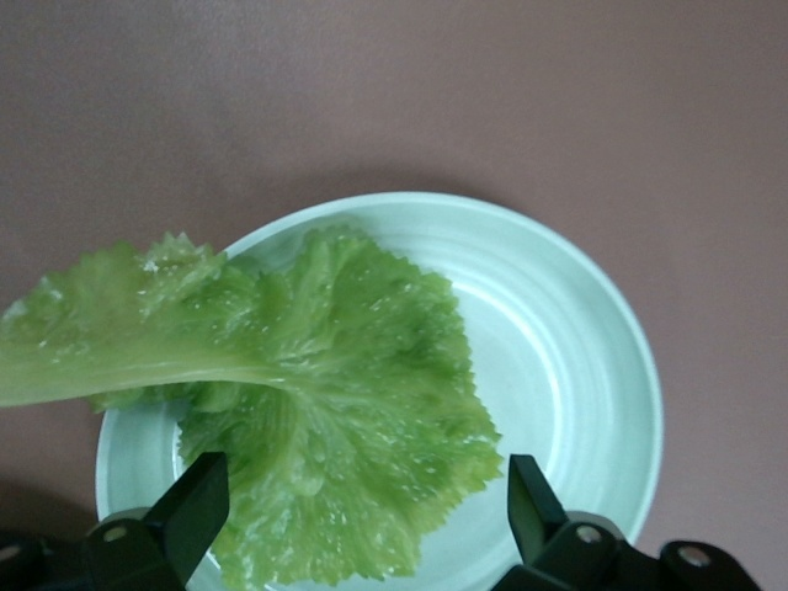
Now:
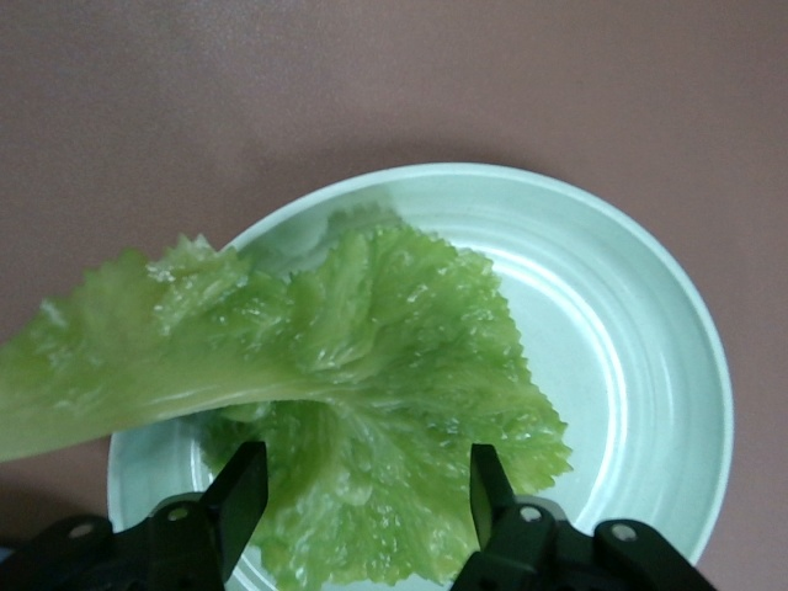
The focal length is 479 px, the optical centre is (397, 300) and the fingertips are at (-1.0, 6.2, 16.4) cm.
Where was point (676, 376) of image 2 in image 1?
[615, 380]
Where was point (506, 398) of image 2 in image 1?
[451, 406]
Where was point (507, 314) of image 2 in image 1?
[462, 331]
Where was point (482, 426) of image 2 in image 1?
[426, 429]
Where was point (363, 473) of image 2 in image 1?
[317, 463]
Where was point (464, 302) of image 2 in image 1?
[424, 316]
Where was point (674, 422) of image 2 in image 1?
[613, 422]
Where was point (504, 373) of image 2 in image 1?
[452, 384]
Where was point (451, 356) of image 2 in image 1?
[406, 363]
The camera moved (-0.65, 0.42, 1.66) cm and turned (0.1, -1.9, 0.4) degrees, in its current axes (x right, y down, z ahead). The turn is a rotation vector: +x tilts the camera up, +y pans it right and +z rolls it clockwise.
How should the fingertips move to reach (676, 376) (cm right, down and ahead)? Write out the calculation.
Same point in image 1: (615, 380)
Lens distortion: small
Corrected for the turn = (615, 380) rotated by (-0.1, 1.9, -0.4) degrees = (635, 381)
Parallax in x = 635 - 676 = -41 px
Pixels from centre = 635 - 397 = 238 px
Depth = (focal length × move right - pixels from centre × move ahead) / parallax = (479 × (-0.65) - 238 × 1.66) / (-41) = (-311.35 - 395.08) / (-41) = -706.43 / (-41) = 17.2 cm
Right of the camera = (x - centre x) × depth / focal length = (676 - 397) × 17.2 / 479 = 10.0 cm
Down from the camera = (y - centre y) × depth / focal length = (376 - 300) × 17.2 / 479 = 2.7 cm
From the fingertips = (right, down, depth) - fingertips = (10.0, 2.7, 17.2) - (-1.0, 6.2, 16.4) = (11.0, -3.5, 0.8) cm
Between the fingers? no
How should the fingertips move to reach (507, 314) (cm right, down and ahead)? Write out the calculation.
Same point in image 1: (462, 331)
Lens distortion: small
Corrected for the turn = (462, 331) rotated by (-0.1, 1.9, -0.4) degrees = (478, 331)
Parallax in x = 478 - 507 = -29 px
Pixels from centre = 478 - 397 = 81 px
Depth = (focal length × move right - pixels from centre × move ahead) / parallax = (479 × (-0.65) - 81 × 1.66) / (-29) = (-311.35 - 134.46) / (-29) = -445.81 / (-29) = 15.4 cm
Right of the camera = (x - centre x) × depth / focal length = (507 - 397) × 15.4 / 479 = 3.5 cm
Down from the camera = (y - centre y) × depth / focal length = (314 - 300) × 15.4 / 479 = 0.5 cm
From the fingertips = (right, down, depth) - fingertips = (3.5, 0.5, 15.4) - (-1.0, 6.2, 16.4) = (4.5, -5.7, -1.0) cm
Between the fingers? no
